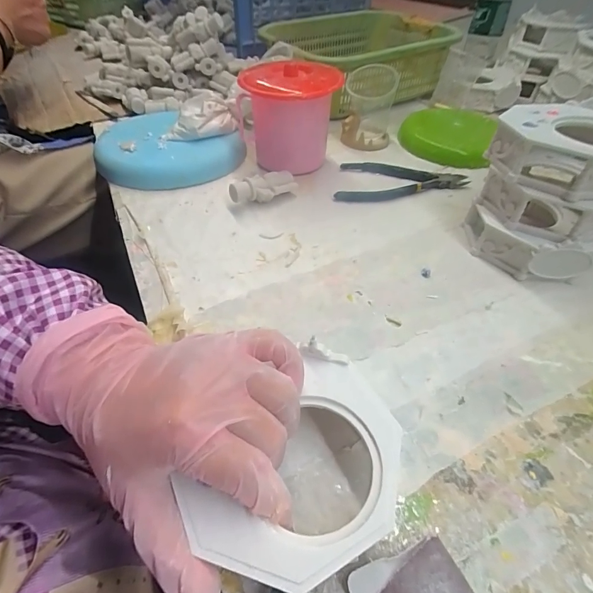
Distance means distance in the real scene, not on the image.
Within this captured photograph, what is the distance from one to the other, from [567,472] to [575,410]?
0.05 metres

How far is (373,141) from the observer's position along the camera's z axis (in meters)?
0.50

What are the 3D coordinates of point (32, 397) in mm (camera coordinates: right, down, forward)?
(-141, 54, 191)

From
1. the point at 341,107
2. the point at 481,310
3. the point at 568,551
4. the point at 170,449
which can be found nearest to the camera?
the point at 170,449

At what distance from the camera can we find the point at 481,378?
25.6 cm

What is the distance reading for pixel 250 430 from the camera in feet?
0.55

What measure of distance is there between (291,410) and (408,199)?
1.025 feet

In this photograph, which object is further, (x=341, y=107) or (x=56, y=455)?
(x=341, y=107)

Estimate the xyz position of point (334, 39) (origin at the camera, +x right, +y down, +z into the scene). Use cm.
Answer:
(7.1, -47.5, 66.2)

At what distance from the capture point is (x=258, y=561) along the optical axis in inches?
6.03

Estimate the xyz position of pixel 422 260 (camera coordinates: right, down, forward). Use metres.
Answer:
(0.120, -0.034, 0.339)

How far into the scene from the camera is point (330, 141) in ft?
1.64

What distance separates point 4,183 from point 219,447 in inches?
19.86

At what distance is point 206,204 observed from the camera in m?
0.39

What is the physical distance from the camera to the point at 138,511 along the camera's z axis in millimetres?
161

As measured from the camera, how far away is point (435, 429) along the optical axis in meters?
0.23

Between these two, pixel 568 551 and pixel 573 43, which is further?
pixel 573 43

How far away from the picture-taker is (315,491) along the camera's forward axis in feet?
0.67

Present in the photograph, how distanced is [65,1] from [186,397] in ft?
3.67

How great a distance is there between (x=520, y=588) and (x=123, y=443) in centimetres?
20.5

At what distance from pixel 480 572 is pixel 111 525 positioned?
0.813 ft

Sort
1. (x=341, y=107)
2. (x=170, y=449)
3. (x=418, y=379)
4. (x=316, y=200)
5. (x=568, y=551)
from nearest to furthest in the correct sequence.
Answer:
(x=170, y=449) → (x=568, y=551) → (x=418, y=379) → (x=316, y=200) → (x=341, y=107)

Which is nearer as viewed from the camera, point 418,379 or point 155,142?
point 418,379
